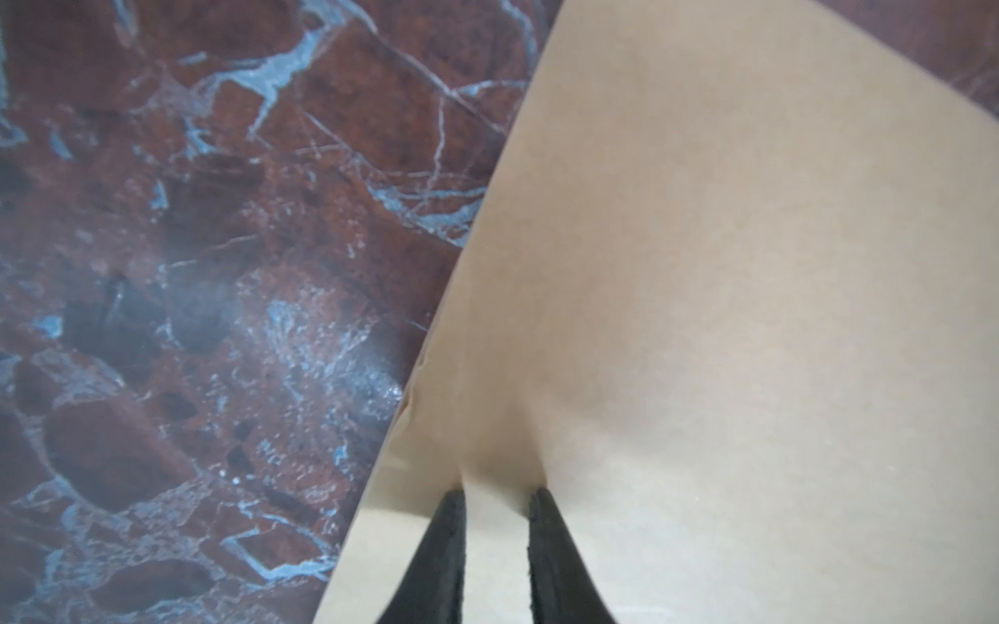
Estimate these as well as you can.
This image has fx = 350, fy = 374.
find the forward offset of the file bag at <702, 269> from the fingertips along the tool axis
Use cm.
1.1
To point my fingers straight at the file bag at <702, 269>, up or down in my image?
up
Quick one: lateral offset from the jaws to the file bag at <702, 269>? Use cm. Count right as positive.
4.6
